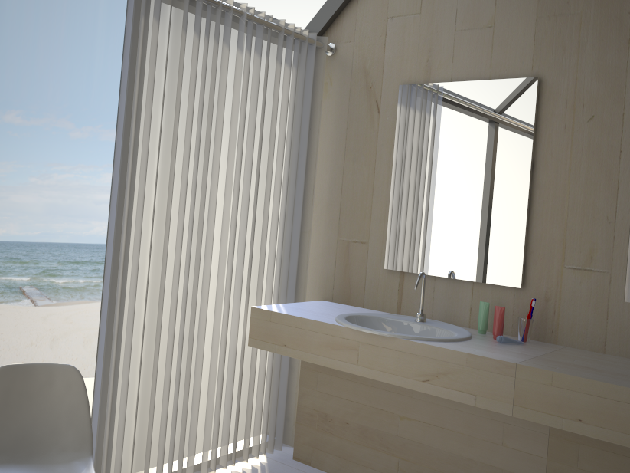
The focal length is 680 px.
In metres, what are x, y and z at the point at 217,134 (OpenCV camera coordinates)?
(-0.42, -0.44, 2.87)

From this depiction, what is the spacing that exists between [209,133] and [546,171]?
1.39 meters

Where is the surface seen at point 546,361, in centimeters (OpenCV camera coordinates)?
(80, 43, 240)

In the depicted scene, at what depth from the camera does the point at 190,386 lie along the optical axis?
2.92m

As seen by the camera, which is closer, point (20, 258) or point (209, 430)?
point (209, 430)

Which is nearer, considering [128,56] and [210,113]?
[128,56]

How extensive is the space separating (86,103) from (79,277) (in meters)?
3.27

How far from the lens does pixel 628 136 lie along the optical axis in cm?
260

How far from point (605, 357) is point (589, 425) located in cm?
48

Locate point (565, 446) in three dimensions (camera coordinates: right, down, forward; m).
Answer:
(0.93, 0.78, 2.60)

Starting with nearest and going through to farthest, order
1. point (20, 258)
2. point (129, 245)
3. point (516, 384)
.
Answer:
point (516, 384) → point (129, 245) → point (20, 258)

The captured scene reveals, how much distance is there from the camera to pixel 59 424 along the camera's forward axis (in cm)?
212

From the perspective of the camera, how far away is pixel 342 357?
2.73m

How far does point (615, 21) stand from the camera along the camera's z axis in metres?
2.63

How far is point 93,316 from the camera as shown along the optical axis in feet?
42.2

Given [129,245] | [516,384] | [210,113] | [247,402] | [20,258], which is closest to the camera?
[516,384]

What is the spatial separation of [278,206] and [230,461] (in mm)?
1188

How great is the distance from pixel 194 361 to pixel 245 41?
1.41 m

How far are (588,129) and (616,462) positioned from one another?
124 centimetres

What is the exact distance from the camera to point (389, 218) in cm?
321

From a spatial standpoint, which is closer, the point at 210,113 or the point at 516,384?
the point at 516,384

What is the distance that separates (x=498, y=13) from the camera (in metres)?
2.92

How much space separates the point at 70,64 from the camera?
12243 millimetres
